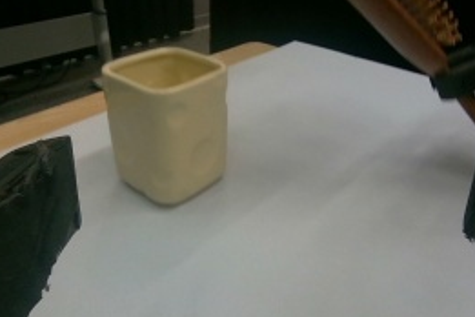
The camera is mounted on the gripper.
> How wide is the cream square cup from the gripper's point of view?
3.8 inches
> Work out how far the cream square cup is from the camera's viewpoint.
10.9 inches
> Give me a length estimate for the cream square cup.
5.5 inches
